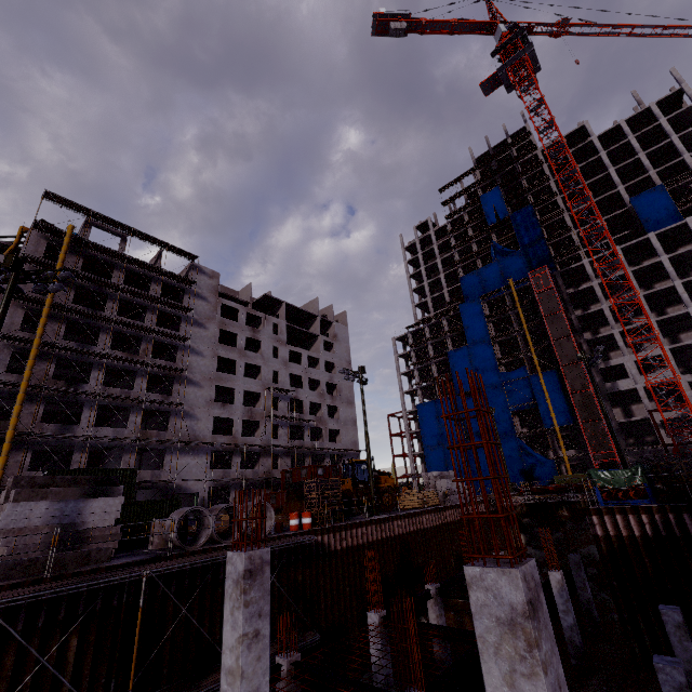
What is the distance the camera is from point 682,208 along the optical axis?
50188mm

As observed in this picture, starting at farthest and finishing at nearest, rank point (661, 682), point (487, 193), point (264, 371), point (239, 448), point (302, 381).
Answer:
1. point (487, 193)
2. point (302, 381)
3. point (264, 371)
4. point (239, 448)
5. point (661, 682)

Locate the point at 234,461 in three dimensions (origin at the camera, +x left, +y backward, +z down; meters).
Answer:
(13.75, -42.50, 14.14)

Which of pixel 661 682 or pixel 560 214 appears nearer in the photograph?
pixel 661 682

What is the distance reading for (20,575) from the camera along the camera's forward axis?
11578mm

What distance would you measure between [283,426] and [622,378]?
49.3 meters

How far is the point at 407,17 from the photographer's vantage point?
60.8 metres

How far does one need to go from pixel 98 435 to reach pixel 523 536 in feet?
150

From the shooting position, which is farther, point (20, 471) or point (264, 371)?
point (264, 371)

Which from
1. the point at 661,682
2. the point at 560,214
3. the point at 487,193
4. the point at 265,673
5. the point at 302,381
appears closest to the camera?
the point at 265,673

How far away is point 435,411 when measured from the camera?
6184 centimetres

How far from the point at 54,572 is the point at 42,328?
87.7ft

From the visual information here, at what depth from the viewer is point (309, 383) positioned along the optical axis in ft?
201

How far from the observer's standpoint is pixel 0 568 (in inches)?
445

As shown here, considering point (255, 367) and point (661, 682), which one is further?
point (255, 367)

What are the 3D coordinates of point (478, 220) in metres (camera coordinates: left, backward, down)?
(-29.40, -76.81, -27.96)

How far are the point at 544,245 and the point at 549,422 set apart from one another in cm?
3060

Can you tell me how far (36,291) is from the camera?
14.0 m

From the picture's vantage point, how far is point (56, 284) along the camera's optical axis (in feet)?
46.5

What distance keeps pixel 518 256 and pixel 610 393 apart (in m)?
27.6

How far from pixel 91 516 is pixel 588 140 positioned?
83686 mm

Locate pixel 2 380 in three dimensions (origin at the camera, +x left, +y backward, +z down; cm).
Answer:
(2783, -2805, 276)

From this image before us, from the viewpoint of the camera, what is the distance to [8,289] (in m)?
13.3
